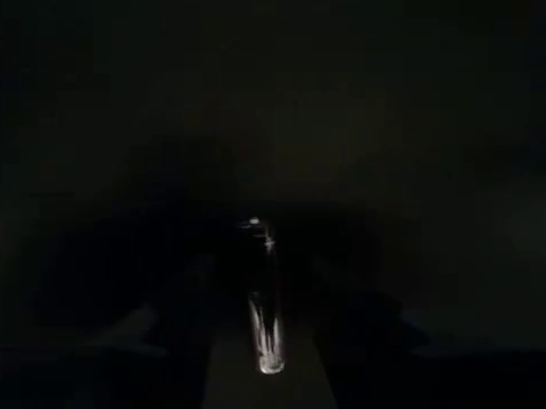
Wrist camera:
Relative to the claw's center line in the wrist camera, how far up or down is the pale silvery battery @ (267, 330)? 1.4 centimeters down.
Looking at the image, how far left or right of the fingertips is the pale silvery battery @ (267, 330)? 0.3 centimeters to the right.
